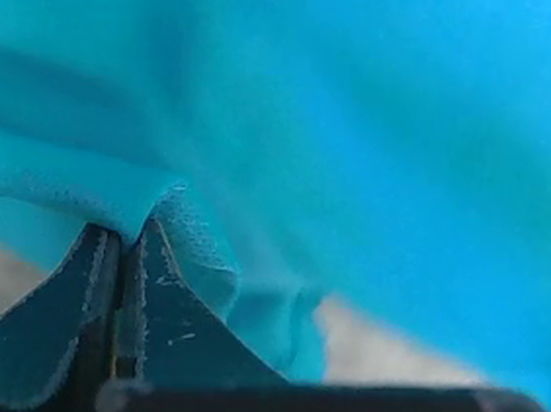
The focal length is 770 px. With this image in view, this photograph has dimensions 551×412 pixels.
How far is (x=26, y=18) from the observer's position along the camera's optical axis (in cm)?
15.9

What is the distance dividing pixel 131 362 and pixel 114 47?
10.4cm

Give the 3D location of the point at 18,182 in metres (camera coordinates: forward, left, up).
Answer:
(0.164, 0.057, 0.005)

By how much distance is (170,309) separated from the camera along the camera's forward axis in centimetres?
9.7

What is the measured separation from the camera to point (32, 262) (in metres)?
0.188

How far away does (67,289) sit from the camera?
0.101 meters

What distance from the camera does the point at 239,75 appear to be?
0.182m

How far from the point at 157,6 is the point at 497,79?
0.095 meters

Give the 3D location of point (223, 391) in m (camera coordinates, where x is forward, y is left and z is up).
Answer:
(0.034, 0.002, -0.008)

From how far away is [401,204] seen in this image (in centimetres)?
21.9

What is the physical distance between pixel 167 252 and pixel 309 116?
0.082 metres

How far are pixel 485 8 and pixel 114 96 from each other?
0.317ft

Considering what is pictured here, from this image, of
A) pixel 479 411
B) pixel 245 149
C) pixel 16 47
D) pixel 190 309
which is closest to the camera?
pixel 479 411

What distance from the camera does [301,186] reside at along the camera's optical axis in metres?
0.203

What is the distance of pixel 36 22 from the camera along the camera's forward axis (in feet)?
0.525

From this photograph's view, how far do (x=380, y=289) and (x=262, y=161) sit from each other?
60 mm

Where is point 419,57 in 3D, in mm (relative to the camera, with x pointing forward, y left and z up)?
(199, -36, 38)

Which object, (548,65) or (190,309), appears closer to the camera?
(190,309)

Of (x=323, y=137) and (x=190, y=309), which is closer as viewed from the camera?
(x=190, y=309)

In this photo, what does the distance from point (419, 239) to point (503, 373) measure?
69mm

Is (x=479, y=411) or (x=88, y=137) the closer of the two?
(x=479, y=411)

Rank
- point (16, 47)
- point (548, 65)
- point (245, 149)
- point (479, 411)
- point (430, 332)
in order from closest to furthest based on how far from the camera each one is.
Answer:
point (479, 411) < point (16, 47) < point (245, 149) < point (548, 65) < point (430, 332)

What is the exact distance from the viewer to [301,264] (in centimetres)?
21.5
